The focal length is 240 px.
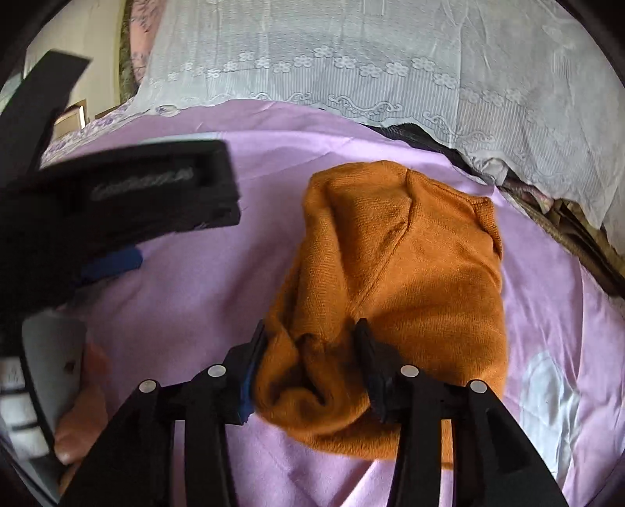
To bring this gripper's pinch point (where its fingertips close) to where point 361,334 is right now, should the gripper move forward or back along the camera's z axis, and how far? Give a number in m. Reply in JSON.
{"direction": "back", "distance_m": 0.027}

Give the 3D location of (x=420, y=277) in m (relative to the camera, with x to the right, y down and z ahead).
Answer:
(0.059, 0.007, 0.126)

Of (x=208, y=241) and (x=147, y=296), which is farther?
(x=208, y=241)

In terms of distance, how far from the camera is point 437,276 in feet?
0.42

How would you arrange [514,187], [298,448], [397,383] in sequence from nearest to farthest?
[397,383], [298,448], [514,187]

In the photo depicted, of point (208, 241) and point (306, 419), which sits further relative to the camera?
point (208, 241)

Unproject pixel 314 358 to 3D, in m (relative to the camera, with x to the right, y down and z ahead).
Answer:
(0.000, 0.042, 0.102)

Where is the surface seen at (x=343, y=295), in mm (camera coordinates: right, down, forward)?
(14, 15, 116)

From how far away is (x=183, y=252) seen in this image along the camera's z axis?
15.5cm

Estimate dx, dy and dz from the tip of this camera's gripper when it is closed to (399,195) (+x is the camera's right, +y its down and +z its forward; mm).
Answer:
(50, -78, 6)

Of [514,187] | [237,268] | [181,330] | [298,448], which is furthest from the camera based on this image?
[514,187]

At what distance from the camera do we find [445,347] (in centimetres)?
10.2

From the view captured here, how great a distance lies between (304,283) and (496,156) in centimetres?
53.0

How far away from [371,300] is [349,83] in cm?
53.7

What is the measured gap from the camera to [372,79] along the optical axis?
40.5cm

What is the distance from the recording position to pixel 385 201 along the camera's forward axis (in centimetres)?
12.9

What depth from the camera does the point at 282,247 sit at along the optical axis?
18.7 centimetres

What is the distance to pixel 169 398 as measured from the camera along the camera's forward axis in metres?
0.06

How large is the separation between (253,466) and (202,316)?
0.09 m

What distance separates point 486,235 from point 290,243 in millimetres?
156

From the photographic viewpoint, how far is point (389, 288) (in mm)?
120

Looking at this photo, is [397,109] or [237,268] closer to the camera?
[237,268]

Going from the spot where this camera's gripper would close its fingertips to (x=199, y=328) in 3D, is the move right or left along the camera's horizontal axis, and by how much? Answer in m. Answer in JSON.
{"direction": "left", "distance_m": 0.068}

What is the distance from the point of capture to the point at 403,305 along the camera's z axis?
120mm

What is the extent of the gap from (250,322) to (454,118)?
21.70 inches

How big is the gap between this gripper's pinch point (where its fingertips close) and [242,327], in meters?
0.05

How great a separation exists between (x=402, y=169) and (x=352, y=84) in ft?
1.45
